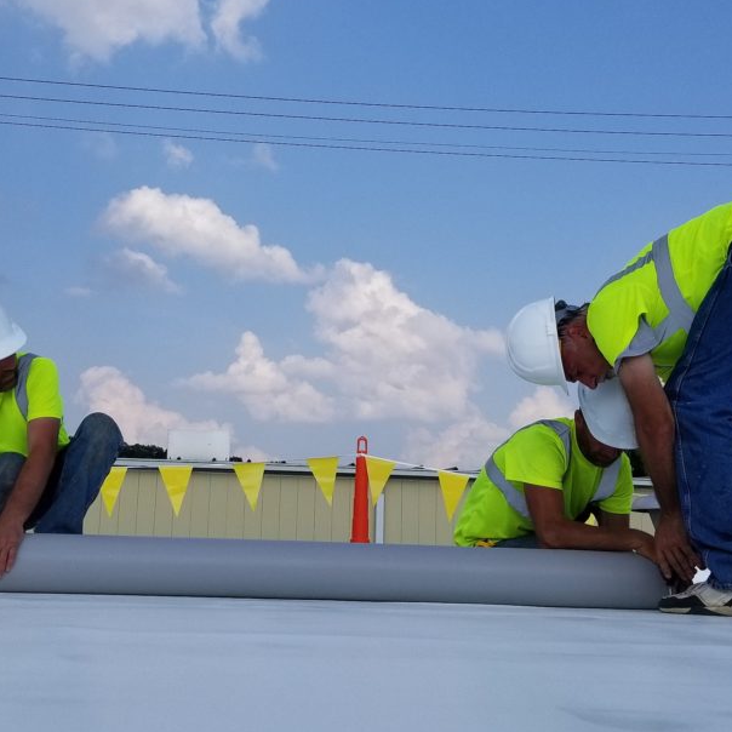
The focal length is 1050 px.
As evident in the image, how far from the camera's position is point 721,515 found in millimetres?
3109

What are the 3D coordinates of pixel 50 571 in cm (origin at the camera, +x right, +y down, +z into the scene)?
(-95, 62, 315)

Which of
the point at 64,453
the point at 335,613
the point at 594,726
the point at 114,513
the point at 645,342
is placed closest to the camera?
the point at 594,726

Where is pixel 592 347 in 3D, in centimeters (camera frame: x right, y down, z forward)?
(74, -6, 344)

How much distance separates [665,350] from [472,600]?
3.28 ft

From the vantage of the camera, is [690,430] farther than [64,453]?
No

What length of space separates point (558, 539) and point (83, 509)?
182 cm

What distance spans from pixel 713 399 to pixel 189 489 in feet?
39.3

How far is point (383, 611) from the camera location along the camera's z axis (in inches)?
112

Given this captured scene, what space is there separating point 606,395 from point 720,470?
1.83 ft

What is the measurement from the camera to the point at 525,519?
4161mm

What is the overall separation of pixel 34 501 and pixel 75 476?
80 cm

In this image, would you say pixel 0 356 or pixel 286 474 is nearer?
pixel 0 356

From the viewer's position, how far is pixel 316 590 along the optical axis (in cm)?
325

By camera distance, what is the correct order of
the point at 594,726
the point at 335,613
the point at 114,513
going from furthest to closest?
the point at 114,513 > the point at 335,613 > the point at 594,726

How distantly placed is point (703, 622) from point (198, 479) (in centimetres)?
1210

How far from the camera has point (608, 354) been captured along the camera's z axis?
10.5 ft

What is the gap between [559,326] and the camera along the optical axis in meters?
3.56

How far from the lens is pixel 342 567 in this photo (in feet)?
10.7

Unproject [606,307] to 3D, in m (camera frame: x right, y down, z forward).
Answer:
(0.74, -0.18, 3.25)

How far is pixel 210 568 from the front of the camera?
3217 mm

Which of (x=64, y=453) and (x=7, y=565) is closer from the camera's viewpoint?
(x=7, y=565)

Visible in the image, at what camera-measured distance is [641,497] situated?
12.7 metres
